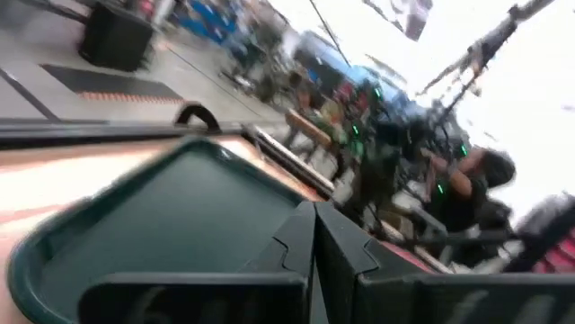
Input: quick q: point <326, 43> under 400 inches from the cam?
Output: yes
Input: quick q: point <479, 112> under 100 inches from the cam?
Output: no
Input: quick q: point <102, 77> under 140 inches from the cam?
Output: yes
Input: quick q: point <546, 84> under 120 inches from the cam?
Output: no
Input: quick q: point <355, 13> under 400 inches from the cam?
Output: yes
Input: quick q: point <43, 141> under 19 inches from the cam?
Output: yes
